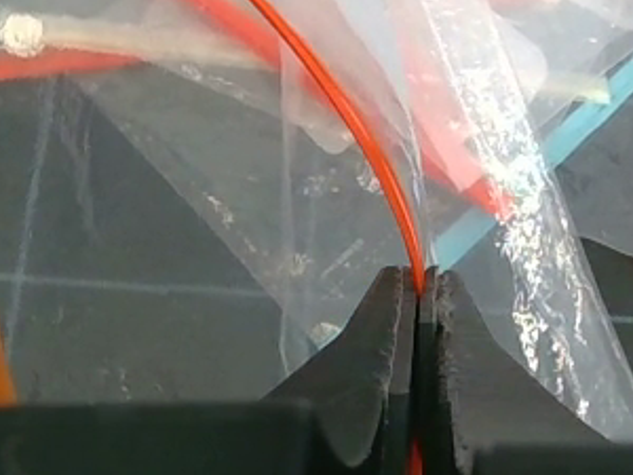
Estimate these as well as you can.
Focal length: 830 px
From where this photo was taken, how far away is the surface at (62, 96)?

344 mm

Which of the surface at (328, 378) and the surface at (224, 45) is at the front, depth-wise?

the surface at (328, 378)

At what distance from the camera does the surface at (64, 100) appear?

344 mm

